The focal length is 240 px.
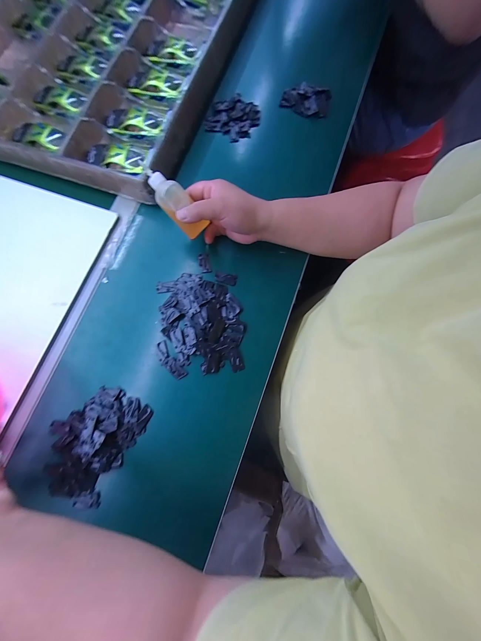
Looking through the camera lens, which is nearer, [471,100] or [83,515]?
[83,515]

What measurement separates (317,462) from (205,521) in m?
0.22

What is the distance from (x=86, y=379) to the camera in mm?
348

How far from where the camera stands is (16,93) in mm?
413

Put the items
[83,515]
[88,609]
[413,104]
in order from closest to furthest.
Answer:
[88,609], [83,515], [413,104]

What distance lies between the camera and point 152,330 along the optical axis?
1.176ft

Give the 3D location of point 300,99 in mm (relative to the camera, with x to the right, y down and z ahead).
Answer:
(107, -397, 424)

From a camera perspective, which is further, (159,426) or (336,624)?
(159,426)

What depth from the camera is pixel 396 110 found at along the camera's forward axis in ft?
1.84

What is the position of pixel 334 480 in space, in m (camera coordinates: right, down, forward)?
(0.066, 0.113, 0.166)

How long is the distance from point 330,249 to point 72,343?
1.374 feet

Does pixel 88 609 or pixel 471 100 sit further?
pixel 471 100

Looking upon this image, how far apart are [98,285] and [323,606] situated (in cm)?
43.0

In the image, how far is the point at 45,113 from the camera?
424 millimetres

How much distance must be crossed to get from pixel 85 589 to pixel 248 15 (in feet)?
2.75

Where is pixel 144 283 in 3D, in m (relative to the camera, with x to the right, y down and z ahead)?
(-0.154, -0.060, 0.379)

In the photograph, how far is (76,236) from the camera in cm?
38.4

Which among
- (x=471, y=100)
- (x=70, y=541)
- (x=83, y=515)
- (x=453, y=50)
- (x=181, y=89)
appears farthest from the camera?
(x=471, y=100)

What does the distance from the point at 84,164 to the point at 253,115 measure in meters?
0.30

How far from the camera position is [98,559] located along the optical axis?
0.668 ft

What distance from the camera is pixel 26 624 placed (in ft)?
0.54

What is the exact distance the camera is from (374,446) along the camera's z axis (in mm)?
164

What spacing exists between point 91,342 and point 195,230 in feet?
0.76
